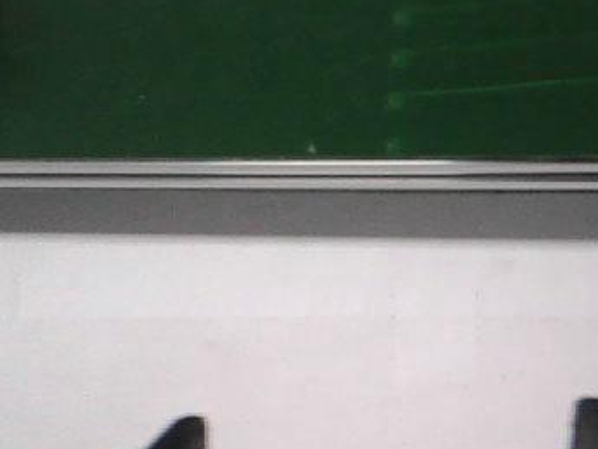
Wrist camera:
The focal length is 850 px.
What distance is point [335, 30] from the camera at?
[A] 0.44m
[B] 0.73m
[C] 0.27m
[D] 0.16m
C
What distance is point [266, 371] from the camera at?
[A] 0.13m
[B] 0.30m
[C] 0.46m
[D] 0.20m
B
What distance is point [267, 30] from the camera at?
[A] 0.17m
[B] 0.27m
B
